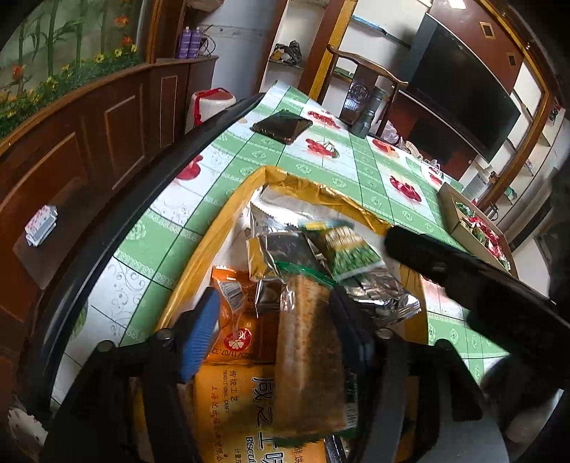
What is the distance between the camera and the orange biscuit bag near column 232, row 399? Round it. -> 9 centimeters.
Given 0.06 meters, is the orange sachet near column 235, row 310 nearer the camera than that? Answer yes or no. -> No.
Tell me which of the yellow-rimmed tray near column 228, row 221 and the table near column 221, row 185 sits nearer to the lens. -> The yellow-rimmed tray.
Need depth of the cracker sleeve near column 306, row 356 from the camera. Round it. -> 10 centimeters.
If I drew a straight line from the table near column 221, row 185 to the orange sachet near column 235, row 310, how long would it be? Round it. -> 15 centimeters.
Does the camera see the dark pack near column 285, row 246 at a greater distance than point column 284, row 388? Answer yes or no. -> Yes.
